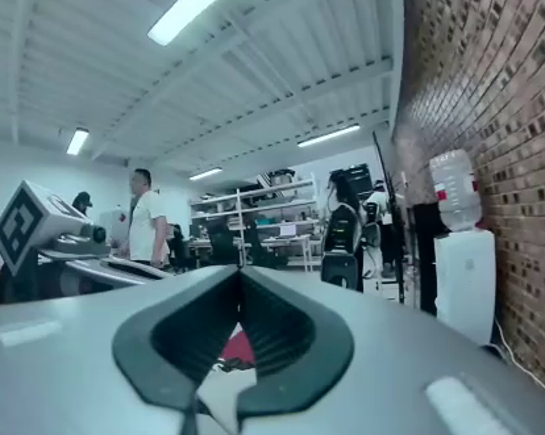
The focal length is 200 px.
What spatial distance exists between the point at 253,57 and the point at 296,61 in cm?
56.7

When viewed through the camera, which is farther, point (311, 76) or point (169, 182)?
point (169, 182)

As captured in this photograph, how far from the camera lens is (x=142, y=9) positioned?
2.789 feet

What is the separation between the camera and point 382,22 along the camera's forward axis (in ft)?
4.607

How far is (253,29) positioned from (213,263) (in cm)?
376.1

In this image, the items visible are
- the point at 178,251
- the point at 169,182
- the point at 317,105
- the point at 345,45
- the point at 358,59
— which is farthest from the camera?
the point at 169,182

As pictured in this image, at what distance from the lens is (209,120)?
120.71 inches

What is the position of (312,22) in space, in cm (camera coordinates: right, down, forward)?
(50.1, -191.7, 140.1)

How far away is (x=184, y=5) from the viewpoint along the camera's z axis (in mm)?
720

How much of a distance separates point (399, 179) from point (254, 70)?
368.0 cm

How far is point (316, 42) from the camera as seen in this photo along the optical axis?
1684 mm

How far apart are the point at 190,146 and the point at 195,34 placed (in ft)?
8.854

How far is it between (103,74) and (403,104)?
3935 millimetres

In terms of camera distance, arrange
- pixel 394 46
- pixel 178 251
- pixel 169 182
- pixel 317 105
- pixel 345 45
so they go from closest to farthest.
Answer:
pixel 394 46, pixel 345 45, pixel 317 105, pixel 178 251, pixel 169 182

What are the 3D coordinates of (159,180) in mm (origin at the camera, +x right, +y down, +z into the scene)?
(-2913, -863, 4552)

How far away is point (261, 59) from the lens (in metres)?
1.845

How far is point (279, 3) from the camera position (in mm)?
1041

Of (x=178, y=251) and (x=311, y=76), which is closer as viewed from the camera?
(x=311, y=76)

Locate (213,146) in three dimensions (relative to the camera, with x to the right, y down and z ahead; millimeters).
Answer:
(-1295, -1561, 4053)

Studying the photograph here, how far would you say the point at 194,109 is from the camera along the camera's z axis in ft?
8.665

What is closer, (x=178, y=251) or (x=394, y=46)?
(x=394, y=46)

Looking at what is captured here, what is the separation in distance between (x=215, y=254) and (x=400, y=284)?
321.2 centimetres

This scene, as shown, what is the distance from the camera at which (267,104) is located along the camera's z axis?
2.868 metres
